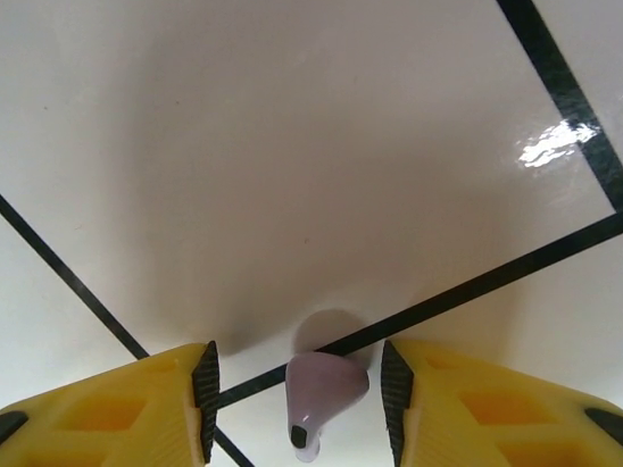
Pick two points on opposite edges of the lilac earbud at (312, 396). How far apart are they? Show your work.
True span ≈ 1.7 cm
Opposite edges: (288, 427), (344, 357)
Apparent span = √((344 − 288)² + (427 − 357)²) = 90 px
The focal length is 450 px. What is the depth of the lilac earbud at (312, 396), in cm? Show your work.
Depth = focal length × true span / apparent span = 450 × 1.7 / 90 = 8.5 cm
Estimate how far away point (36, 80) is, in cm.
8.1
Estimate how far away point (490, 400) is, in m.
0.070
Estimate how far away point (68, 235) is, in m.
0.094
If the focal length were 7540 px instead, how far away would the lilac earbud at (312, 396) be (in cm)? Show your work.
Depth = focal length × true span / apparent span = 7540 × 1.7 / 90 = 142.4 cm
